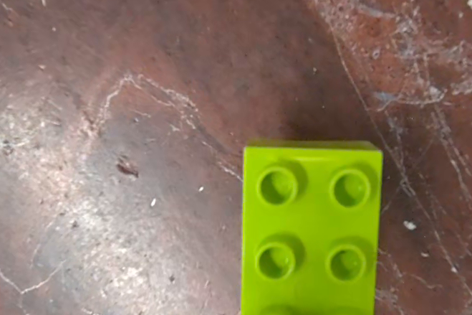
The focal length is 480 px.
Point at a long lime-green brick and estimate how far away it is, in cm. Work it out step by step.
Location: (311, 250)
Edge pixels: (242, 247), (376, 250)
Apparent span = √((376 - 242)² + (250 - 247)²) = 134 px
Real span ≈ 3.1 cm
Distance from the camera = focal length × real span / apparent span = 480 × 3.1 / 134 = 11.1 cm
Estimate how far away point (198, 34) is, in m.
0.14
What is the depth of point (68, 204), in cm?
15.0
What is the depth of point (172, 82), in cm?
14.4
